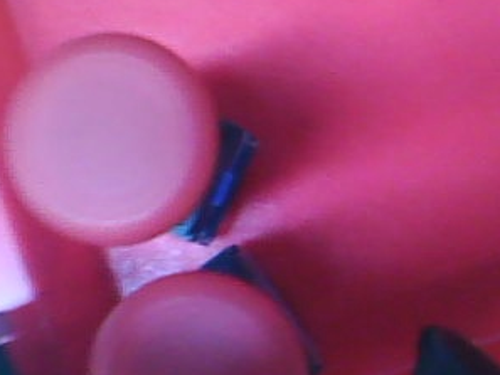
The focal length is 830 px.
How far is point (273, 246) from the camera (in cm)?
21.4
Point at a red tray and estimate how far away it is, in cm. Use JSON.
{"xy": [462, 0], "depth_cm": 21.1}
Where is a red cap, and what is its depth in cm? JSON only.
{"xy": [113, 121], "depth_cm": 14.2}
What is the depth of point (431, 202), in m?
0.21
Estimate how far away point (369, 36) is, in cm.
21.4
